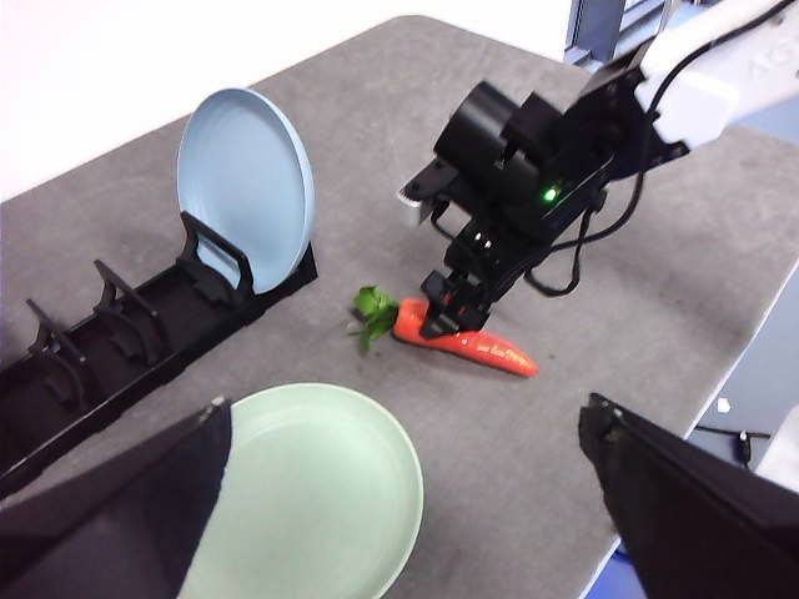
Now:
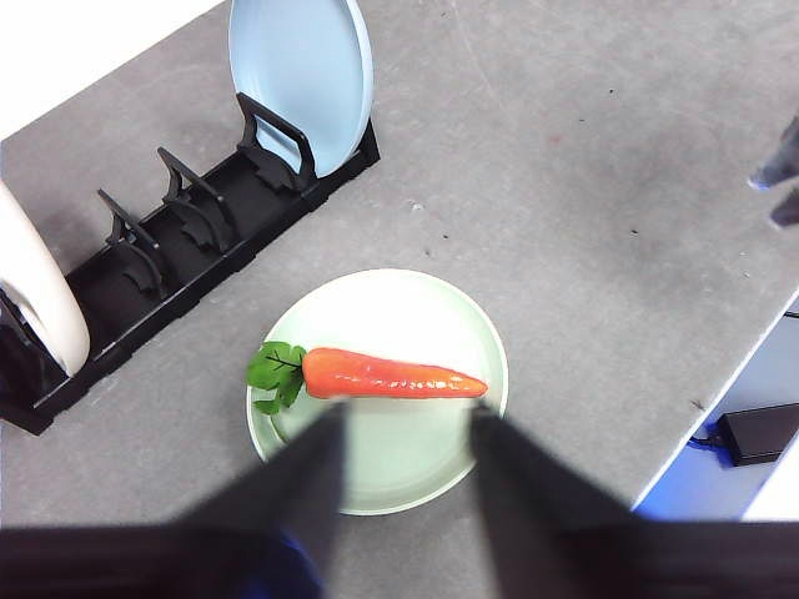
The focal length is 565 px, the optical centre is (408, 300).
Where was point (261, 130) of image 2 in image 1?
[202, 246]
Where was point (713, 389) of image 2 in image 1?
hidden
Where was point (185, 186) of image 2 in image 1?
[118, 296]
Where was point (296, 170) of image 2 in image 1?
[234, 286]
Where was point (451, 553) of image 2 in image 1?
out of view
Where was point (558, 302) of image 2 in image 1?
[483, 423]
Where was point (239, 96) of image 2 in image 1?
[182, 214]
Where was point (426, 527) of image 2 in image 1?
out of view
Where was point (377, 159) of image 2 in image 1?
[315, 277]
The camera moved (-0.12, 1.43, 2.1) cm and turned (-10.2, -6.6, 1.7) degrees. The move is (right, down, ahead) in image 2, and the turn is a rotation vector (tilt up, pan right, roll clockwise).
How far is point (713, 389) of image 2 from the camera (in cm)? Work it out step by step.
In image 1: hidden, so can't triangulate
Depth by eye: about 41.3 cm
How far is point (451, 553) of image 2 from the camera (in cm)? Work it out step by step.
In image 1: out of view, so can't triangulate
Depth by eye: about 38.1 cm
